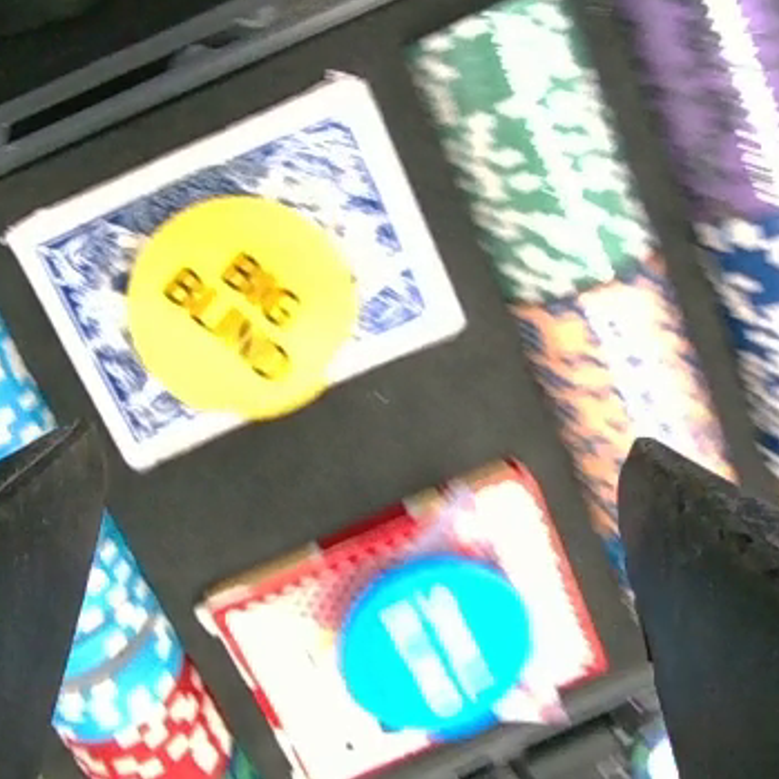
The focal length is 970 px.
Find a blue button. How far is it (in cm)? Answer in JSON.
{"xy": [425, 628], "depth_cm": 23.8}
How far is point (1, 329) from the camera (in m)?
0.231
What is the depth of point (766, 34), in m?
0.222
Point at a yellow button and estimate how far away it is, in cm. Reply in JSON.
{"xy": [239, 318], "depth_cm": 21.6}
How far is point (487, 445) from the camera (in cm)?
25.4
